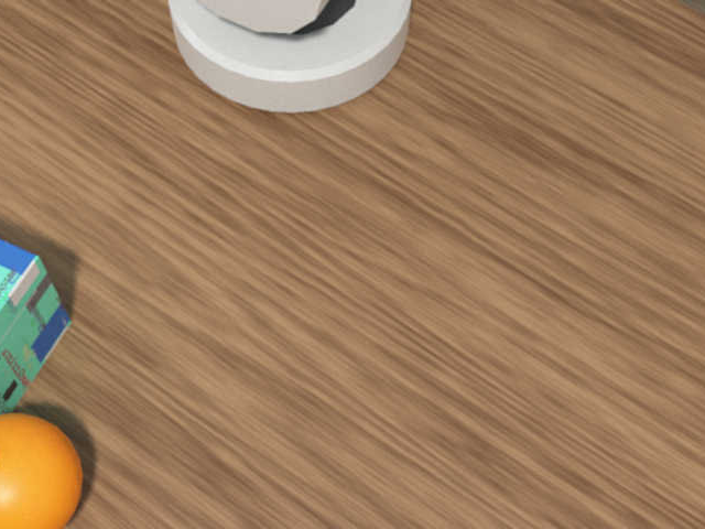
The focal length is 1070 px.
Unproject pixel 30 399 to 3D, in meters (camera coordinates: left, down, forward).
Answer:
(0.154, 0.065, 0.515)

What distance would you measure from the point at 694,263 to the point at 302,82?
228 millimetres

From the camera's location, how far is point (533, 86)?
61.2 cm

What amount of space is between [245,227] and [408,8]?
15.5 cm

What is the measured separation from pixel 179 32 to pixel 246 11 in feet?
0.205

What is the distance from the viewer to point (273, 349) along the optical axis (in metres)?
0.530

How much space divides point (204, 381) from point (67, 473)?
3.41 inches

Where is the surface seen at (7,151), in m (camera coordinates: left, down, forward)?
(0.187, -0.061, 0.583)

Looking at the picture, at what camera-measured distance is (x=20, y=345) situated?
492 mm

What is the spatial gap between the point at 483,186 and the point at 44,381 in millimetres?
247

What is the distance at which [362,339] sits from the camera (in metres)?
0.534

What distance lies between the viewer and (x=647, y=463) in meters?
0.506

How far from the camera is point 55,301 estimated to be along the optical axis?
50.8 cm

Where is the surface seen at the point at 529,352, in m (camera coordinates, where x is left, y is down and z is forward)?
(-0.088, 0.044, 0.532)

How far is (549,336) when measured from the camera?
53.6cm

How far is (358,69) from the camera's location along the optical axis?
580 mm

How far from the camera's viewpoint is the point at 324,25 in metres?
0.582
